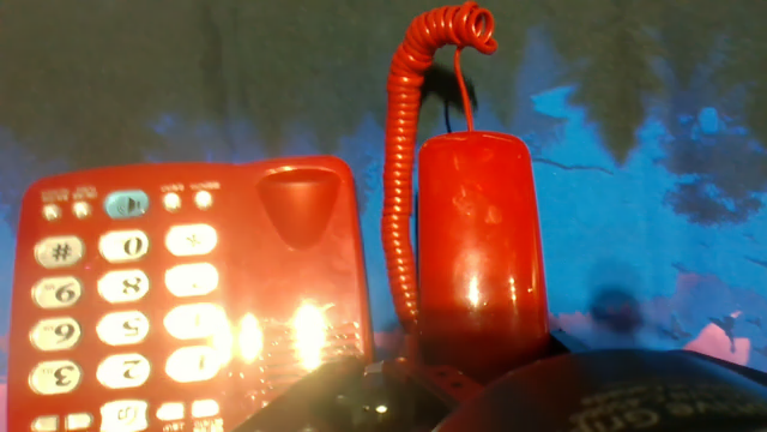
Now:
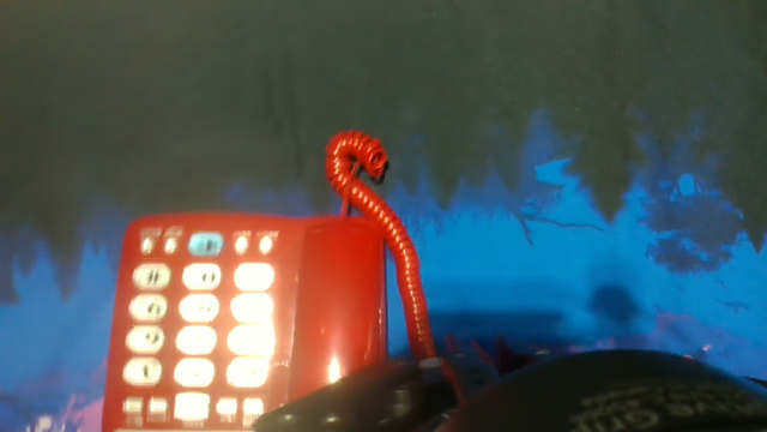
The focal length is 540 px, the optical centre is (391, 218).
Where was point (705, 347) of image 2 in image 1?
[734, 313]
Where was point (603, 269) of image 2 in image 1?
[614, 220]
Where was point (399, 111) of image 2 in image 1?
[370, 26]
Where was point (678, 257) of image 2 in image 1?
[701, 206]
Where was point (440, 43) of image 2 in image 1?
out of view
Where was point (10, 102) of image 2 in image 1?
out of view
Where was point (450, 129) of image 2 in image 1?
hidden
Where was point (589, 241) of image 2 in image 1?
[597, 187]
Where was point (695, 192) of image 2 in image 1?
[719, 129]
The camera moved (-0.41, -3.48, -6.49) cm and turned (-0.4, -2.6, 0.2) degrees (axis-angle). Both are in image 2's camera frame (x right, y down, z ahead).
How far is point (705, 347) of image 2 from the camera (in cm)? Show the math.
Match in image 1: (734, 313)
Lens distortion: small
Without the rotation = (734, 313) rotated by (0.4, 2.6, -0.2) degrees = (769, 311)
Shift in x = 769 − 705 = 64 px
Pixels from centre = 769 − 391 = 378 px
Depth = (focal length × move right − pixels from centre × move ahead) / shift = (540 × (-0.41) − 378 × (-6.49)) / 64 = (-221.4 − (-2453.22)) / 64 = 2231.82 / 64 = 34.9 cm
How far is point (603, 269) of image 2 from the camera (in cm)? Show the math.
Match in image 1: (614, 220)
Lens distortion: small
Without the rotation = (614, 220) rotated by (0.4, 2.6, -0.2) degrees = (643, 215)
Shift in y = 215 − 269 = -54 px
Pixels from centre = 215 − 218 = -3 px
Depth = (focal length × move down − pixels from centre × move ahead) / shift = (540 × (-3.48) − (-3) × (-6.49)) / (-54) = (-1879.2 − 19.47) / (-54) = -1898.67 / (-54) = 35.2 cm
